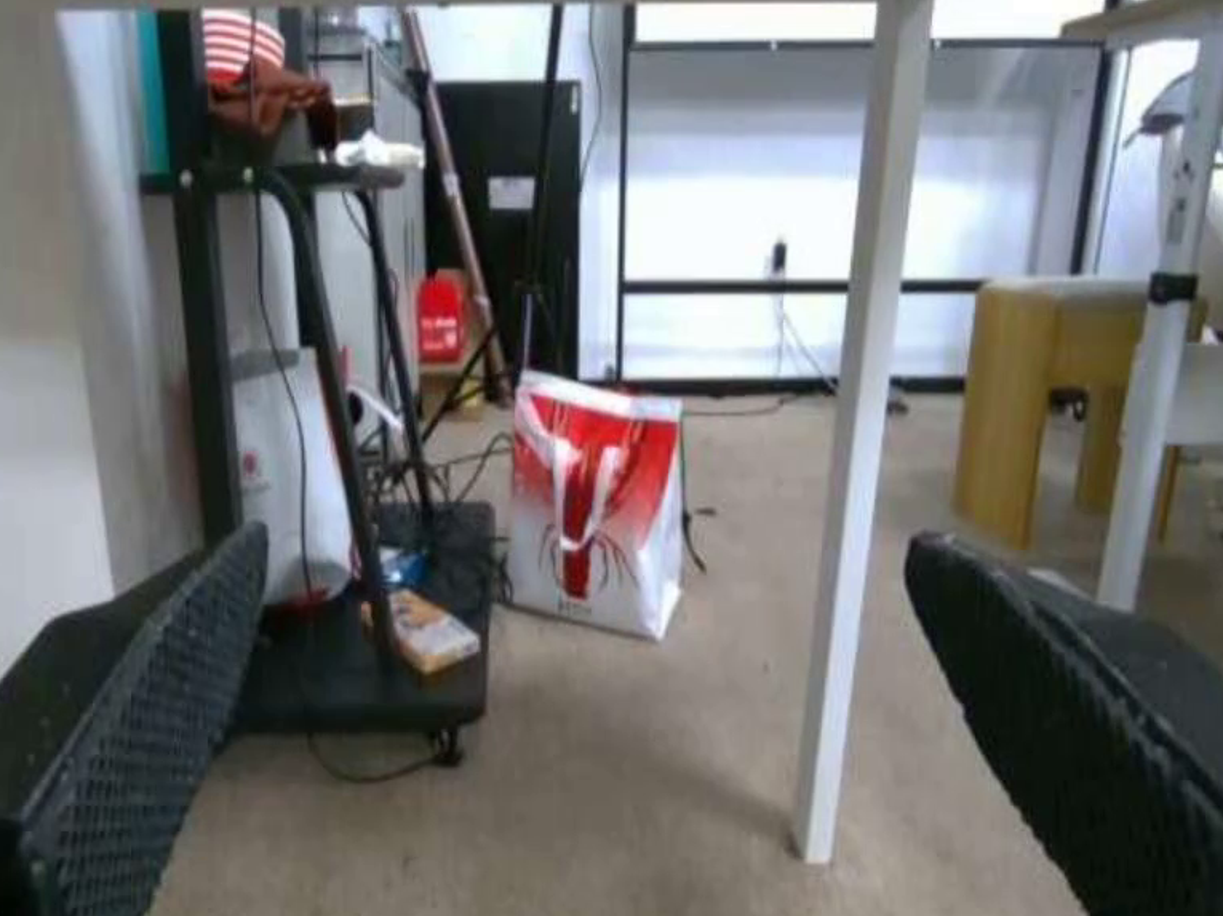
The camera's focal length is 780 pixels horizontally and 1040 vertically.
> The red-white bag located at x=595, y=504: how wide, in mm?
Approximately 305 mm.
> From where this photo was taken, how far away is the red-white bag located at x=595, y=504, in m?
I'd estimate 1.321 m.
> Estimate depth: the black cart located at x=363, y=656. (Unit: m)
About 1.127 m from the camera.
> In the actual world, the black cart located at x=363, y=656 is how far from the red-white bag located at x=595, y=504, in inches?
I'd say 17.2 in.
